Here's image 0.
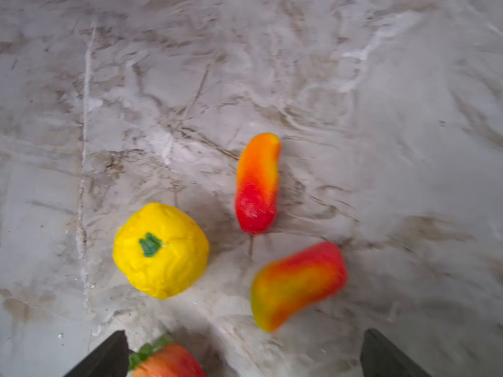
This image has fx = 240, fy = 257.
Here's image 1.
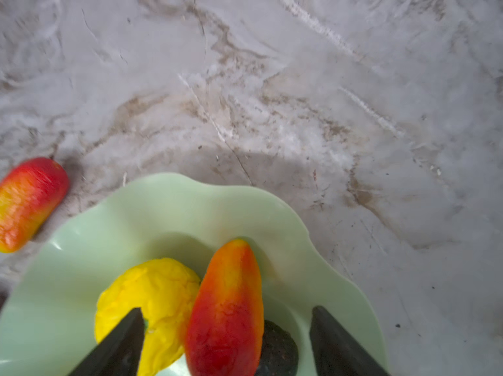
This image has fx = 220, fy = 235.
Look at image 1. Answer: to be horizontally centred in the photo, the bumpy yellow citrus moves right.
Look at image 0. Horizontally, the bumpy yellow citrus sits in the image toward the left.
